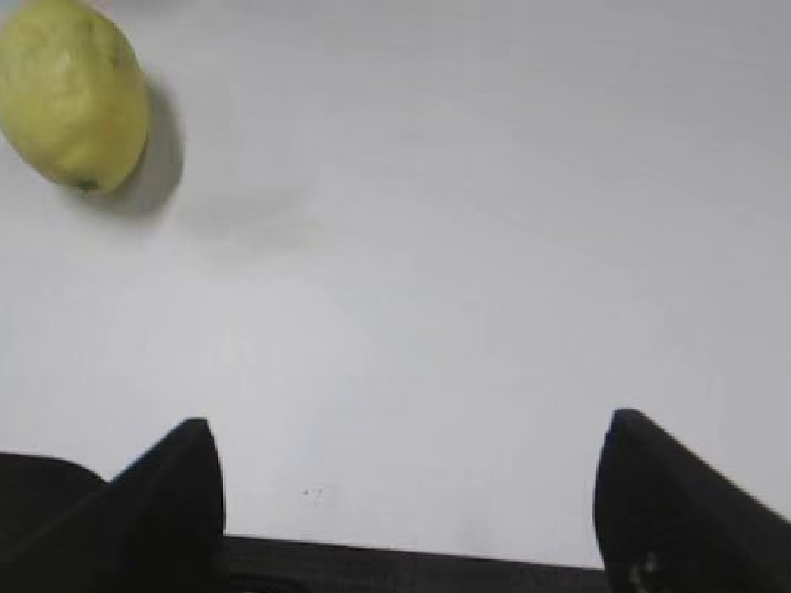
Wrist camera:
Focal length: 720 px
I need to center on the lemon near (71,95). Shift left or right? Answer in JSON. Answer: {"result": "left"}
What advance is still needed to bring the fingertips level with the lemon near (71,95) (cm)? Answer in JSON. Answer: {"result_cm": 22.9}
